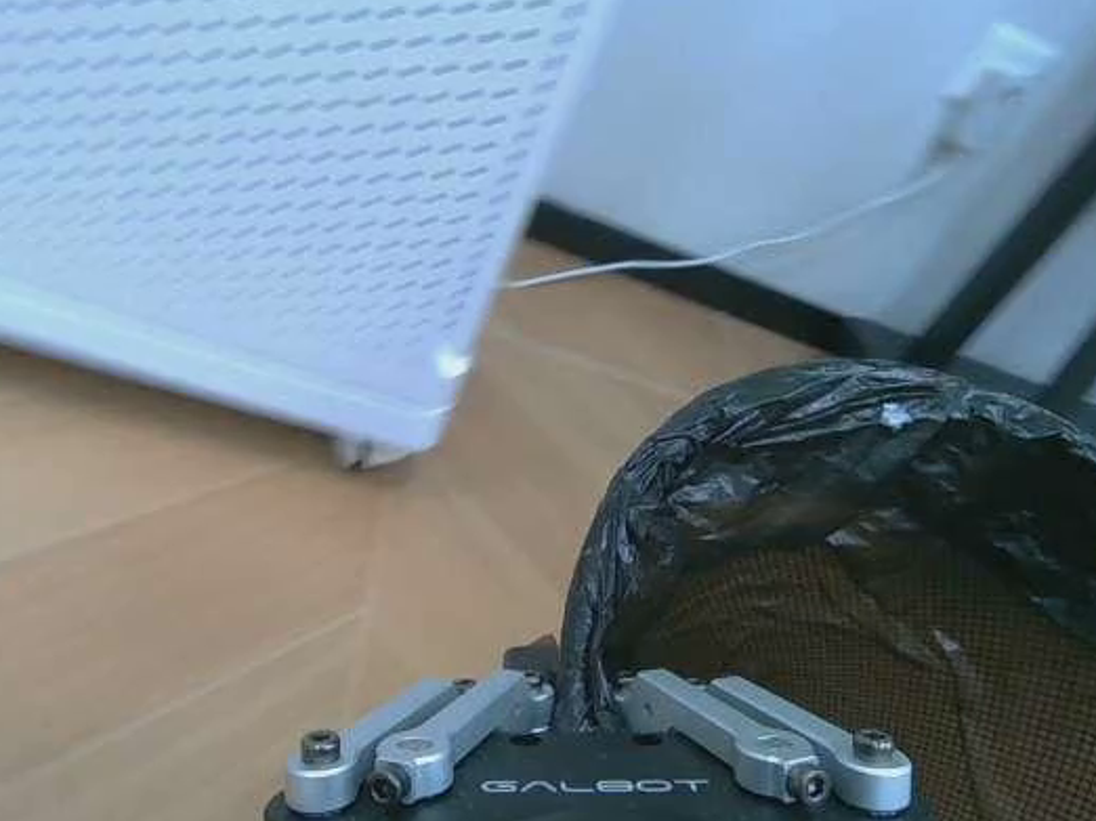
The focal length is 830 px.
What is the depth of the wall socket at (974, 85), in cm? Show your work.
Real size ≈ 7.5 cm
Endpoints: (956, 71), (1010, 111)
Size in pixels = √((1010 − 956)² + (111 − 71)²) = 67 px
Distance = focal length × real size / size in pixels = 830 × 7.5 / 67 = 92.9 cm
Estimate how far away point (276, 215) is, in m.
0.50
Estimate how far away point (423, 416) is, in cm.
61.0
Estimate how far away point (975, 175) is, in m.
1.00
